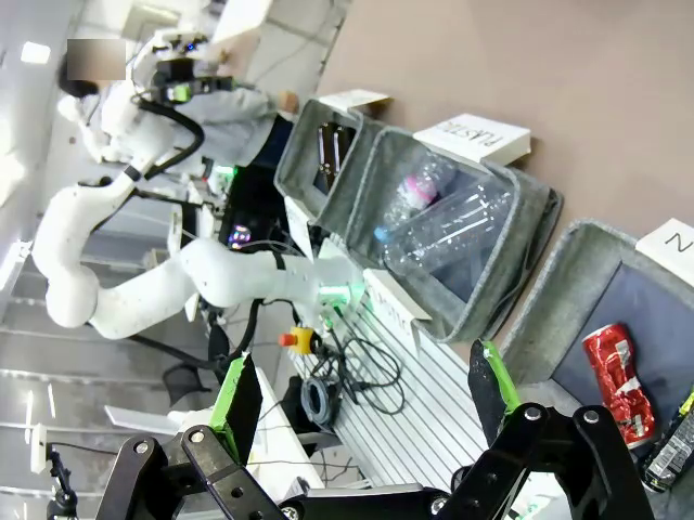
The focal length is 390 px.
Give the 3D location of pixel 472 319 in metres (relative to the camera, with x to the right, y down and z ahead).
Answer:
(0.138, 0.059, 0.438)

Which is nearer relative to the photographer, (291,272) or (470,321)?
(470,321)

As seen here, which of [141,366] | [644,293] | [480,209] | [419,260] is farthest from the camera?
[141,366]

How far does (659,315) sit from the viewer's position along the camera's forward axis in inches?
12.57

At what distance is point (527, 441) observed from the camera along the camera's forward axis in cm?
8.2

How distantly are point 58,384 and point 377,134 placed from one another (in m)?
4.082

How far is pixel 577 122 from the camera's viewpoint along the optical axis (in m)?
0.417

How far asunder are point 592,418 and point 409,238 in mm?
540

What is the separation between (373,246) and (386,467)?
0.413m

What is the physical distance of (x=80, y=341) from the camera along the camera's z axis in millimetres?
3575

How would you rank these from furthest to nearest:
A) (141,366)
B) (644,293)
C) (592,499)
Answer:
(141,366) > (644,293) > (592,499)

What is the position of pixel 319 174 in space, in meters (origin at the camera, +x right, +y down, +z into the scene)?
(-0.076, -0.213, 0.888)

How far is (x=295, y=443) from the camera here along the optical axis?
818mm

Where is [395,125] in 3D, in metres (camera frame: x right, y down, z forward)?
(0.081, -0.267, 0.703)

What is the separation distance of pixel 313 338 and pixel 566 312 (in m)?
0.764

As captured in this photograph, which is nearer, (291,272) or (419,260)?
(419,260)

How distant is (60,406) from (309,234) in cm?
372.5

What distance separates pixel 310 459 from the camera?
0.785 m

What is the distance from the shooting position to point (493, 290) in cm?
43.3

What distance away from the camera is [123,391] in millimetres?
3420

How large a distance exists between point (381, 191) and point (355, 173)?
0.053m

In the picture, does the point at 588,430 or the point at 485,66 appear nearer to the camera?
the point at 588,430

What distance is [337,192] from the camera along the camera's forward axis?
660 mm
